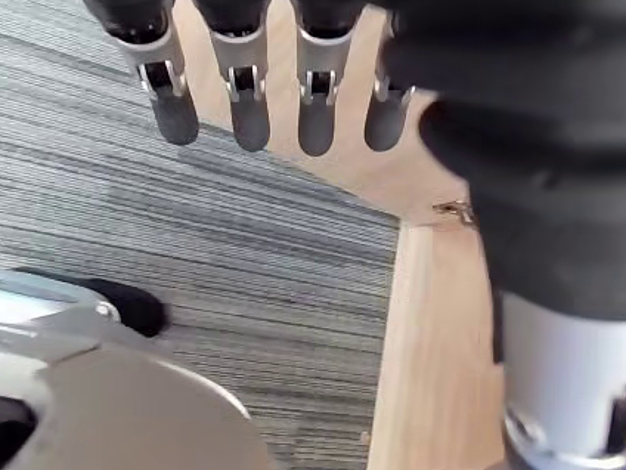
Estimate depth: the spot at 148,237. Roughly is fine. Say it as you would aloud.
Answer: Fifty-nine centimetres.
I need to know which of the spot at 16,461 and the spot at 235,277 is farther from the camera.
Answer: The spot at 235,277.
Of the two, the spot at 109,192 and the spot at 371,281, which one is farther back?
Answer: The spot at 371,281.
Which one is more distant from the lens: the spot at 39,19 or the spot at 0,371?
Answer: The spot at 39,19.
